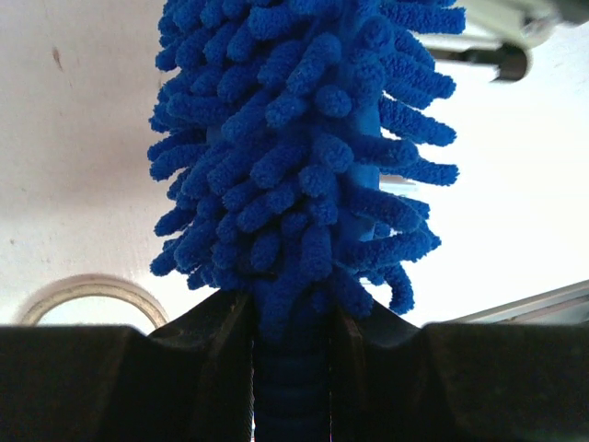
[INFO] the spot at pixel [155, 27] range from camera: 22cm
[INFO] the spot at pixel [29, 133] / the spot at pixel [201, 17] distance: 17cm
[INFO] distance camera to the spot at pixel [182, 194]: 10cm
[INFO] camera range to the spot at pixel [201, 17]: 10cm
[INFO] camera-to-spot at pixel [299, 127] distance: 9cm
[INFO] the spot at pixel [32, 111] camera range: 21cm
[INFO] the spot at pixel [259, 258] camera distance: 9cm
